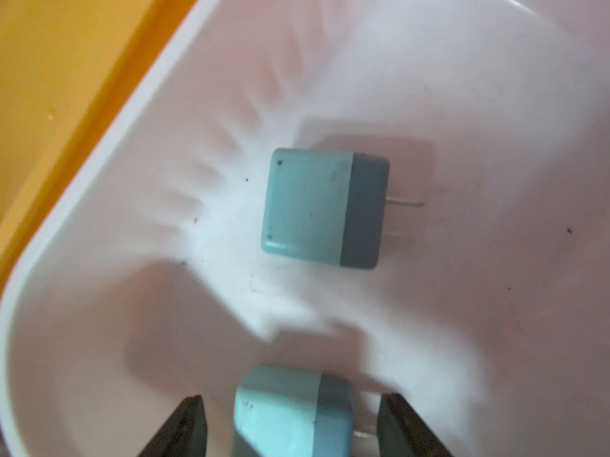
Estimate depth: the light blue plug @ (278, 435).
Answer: About 11.5 centimetres.
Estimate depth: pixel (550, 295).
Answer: About 12.8 centimetres.
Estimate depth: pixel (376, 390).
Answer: About 13.7 centimetres.
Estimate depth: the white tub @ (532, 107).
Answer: About 13.5 centimetres.
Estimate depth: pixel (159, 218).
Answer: About 13.4 centimetres.
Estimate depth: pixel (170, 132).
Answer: About 11.2 centimetres.
